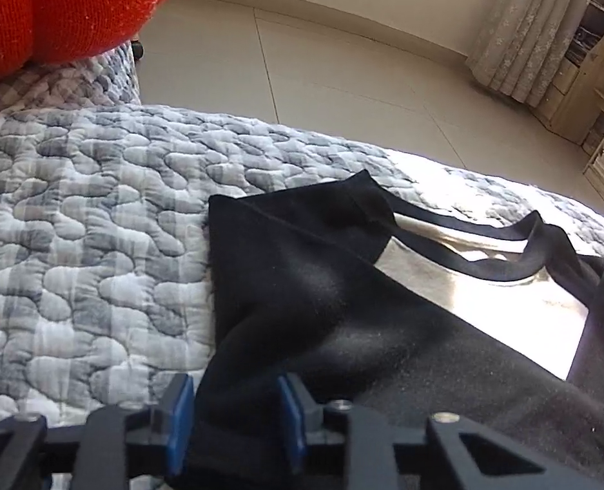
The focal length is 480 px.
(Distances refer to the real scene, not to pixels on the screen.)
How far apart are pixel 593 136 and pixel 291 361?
8.353 feet

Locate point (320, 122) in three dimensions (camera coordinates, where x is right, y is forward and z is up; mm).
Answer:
(54, 1293, 334)

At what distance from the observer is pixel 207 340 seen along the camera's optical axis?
0.638ft

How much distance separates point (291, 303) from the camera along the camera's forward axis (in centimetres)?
19.8

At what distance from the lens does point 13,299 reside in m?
0.168

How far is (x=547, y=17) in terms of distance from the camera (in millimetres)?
1839

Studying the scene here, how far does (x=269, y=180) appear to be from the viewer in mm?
286

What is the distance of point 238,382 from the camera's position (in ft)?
0.539

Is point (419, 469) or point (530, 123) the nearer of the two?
point (419, 469)

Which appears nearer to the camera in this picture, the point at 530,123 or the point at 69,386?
the point at 69,386

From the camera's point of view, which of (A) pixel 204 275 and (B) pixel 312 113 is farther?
(B) pixel 312 113

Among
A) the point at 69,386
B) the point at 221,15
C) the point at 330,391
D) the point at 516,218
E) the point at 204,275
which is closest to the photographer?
the point at 69,386

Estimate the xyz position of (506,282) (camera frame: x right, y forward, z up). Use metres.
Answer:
(0.128, 0.280, -0.021)

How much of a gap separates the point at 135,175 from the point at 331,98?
4.198 feet

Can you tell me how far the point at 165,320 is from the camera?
0.194 meters

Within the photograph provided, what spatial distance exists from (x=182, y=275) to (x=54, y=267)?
58 millimetres

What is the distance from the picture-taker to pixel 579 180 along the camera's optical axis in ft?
5.954

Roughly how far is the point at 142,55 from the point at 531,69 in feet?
5.762

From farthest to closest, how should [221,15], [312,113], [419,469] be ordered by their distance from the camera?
[221,15] → [312,113] → [419,469]

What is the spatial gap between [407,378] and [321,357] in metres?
0.038

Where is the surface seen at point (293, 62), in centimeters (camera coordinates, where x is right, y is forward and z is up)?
(-1.5, 156.4, 62.1)

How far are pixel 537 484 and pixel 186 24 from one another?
1772 mm

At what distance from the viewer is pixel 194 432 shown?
0.140 m
